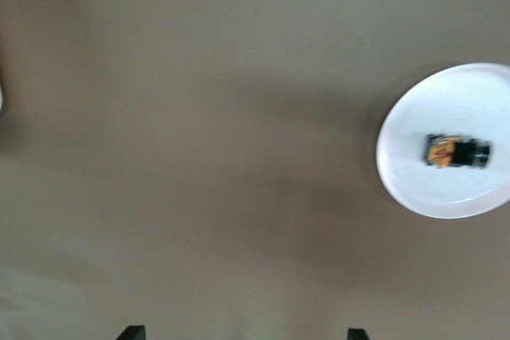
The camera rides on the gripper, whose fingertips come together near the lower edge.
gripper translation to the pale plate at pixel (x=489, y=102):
Right: 10 in; up: 6 in; forward: 9 in
